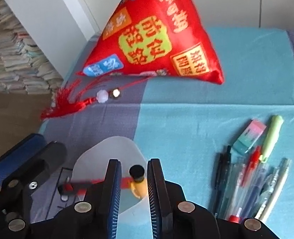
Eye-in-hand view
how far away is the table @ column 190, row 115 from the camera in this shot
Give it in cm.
29.3 centimeters
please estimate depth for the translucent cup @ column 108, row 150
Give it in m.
0.194 meters
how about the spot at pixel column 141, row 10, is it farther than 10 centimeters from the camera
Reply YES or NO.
YES
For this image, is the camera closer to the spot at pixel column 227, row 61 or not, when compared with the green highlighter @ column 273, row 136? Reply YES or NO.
NO
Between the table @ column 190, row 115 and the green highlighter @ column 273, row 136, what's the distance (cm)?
11.6 centimeters
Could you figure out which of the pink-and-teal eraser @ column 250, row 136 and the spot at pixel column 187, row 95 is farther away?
the spot at pixel column 187, row 95
